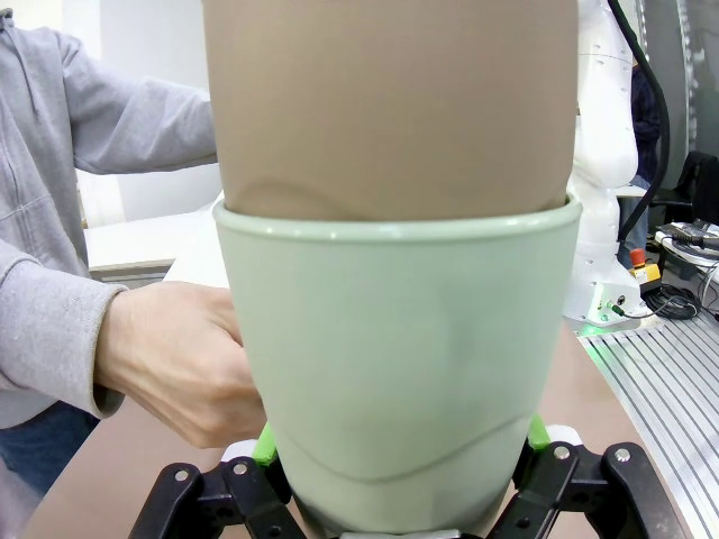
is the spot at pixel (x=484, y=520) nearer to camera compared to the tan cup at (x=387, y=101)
no

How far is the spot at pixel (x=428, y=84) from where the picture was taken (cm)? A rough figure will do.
5 centimetres

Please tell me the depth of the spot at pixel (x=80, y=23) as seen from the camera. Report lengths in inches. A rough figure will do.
55 inches

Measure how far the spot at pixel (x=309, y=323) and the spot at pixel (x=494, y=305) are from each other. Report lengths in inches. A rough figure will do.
1 inch

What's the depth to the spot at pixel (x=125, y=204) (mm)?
1785 millimetres

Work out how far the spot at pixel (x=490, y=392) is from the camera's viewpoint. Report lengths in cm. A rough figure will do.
7 centimetres

